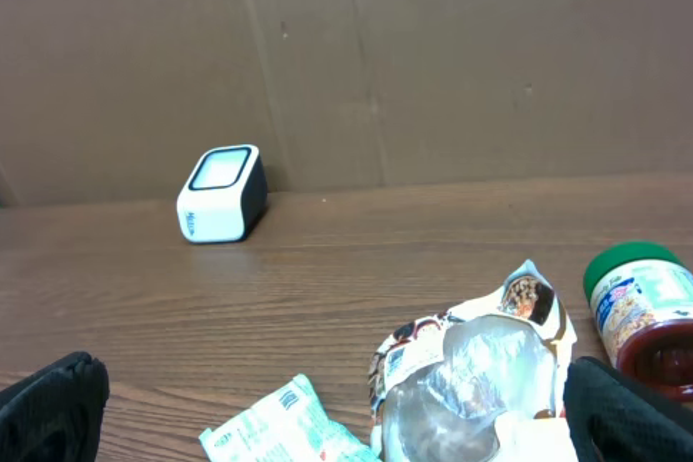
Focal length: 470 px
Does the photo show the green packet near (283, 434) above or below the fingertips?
below
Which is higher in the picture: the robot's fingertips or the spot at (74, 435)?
the robot's fingertips
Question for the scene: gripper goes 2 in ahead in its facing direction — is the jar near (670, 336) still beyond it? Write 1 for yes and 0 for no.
1
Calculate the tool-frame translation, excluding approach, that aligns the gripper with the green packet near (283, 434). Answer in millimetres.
left 38 / down 170
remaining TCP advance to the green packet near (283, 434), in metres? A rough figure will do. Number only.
0.13
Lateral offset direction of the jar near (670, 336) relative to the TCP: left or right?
right
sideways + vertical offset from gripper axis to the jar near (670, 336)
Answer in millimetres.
right 179 / down 99
